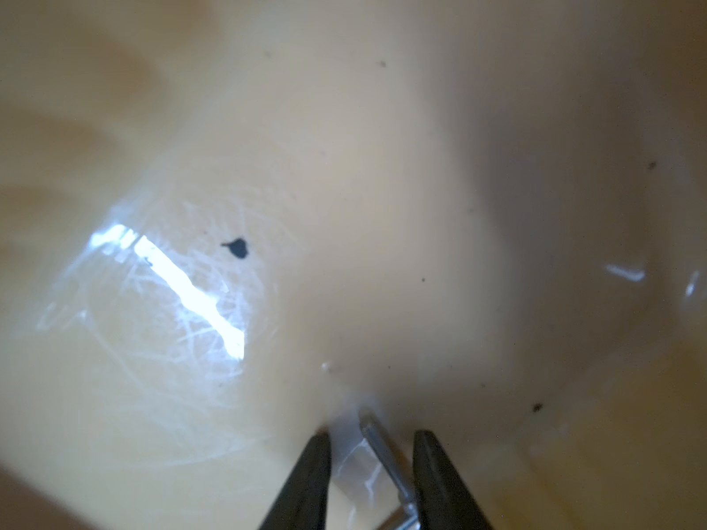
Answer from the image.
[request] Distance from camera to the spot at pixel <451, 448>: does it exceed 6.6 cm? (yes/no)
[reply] yes
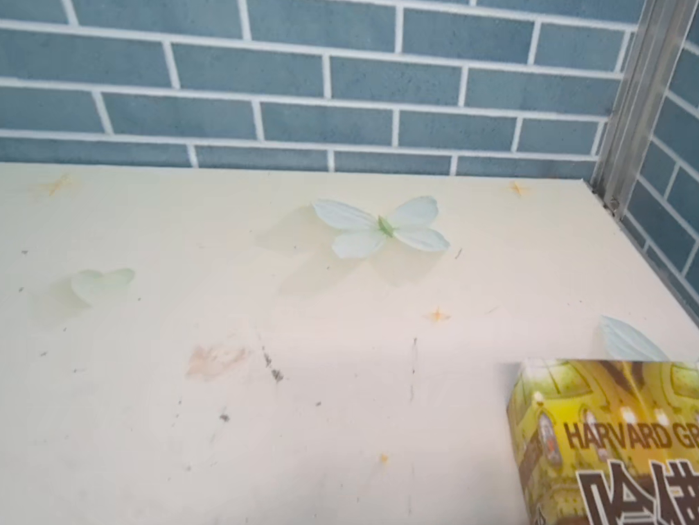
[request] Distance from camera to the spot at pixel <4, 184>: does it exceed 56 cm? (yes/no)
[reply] no
